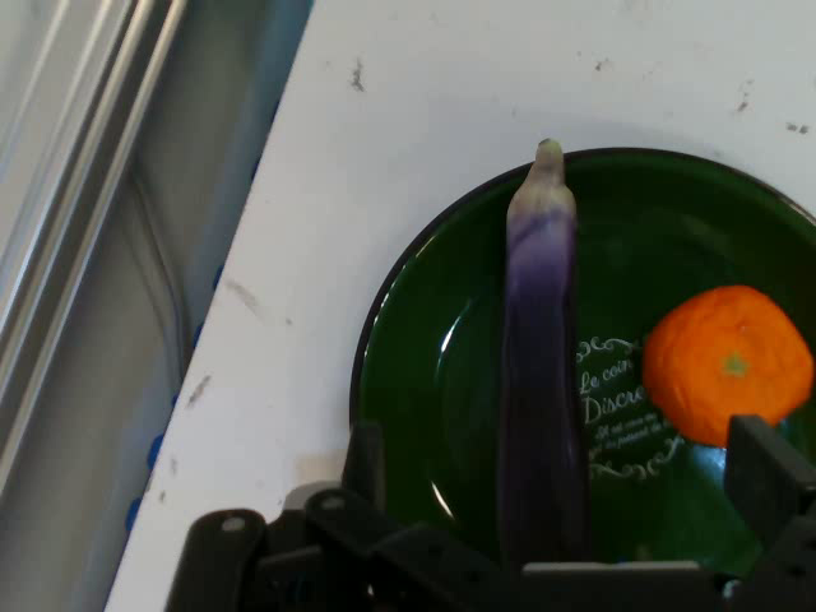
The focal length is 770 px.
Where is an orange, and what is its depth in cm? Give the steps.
Pixel: (727, 356)
Edge pixels: (664, 412), (788, 318)
Size in the image = √((788 − 664)² + (412 − 318)²) = 156 px
Actual size ≈ 6.0 cm
Depth = focal length × actual size ÷ size in the image = 770 × 6.0 ÷ 156 = 29.6 cm
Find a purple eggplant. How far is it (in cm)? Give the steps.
Pixel: (542, 483)
Edge pixels: (501, 355), (574, 353)
Size in the image = √((574 − 501)² + (355 − 353)²) = 73 px
Actual size ≈ 3.0 cm
Depth = focal length × actual size ÷ size in the image = 770 × 3.0 ÷ 73 = 31.6 cm
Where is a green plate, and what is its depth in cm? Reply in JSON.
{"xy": [676, 226], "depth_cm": 35.0}
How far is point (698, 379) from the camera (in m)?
0.297
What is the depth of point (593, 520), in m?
0.342
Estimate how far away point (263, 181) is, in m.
0.419
